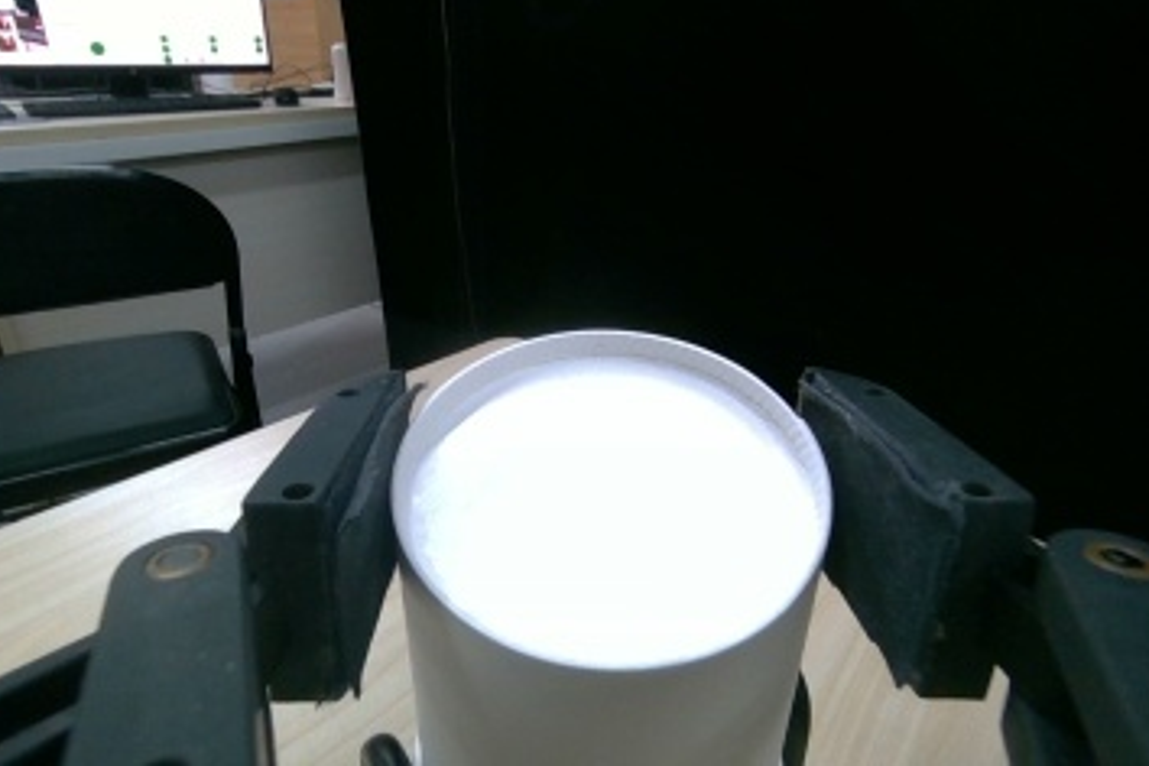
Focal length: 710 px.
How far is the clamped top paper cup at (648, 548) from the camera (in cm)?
8.2
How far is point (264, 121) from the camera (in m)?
1.441
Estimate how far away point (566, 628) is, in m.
0.075
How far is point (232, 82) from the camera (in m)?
1.677
